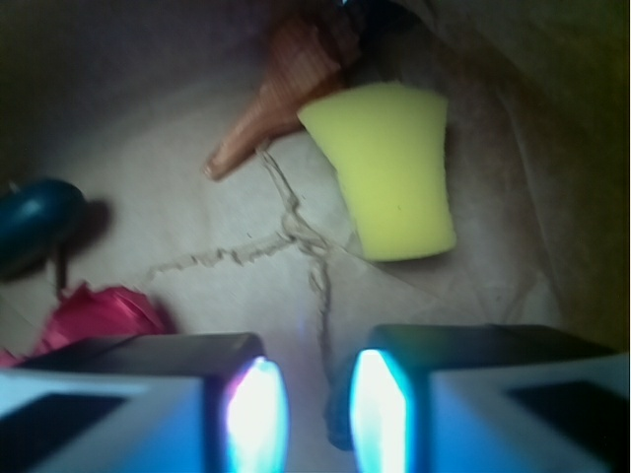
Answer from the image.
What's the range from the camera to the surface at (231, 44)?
13.8 centimeters

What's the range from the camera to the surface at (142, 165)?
14.2 centimeters

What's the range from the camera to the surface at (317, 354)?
12.3 centimeters

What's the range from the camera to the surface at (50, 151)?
14.7 centimeters

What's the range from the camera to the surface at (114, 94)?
14.2 centimeters

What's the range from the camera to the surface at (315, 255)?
12.8 centimeters

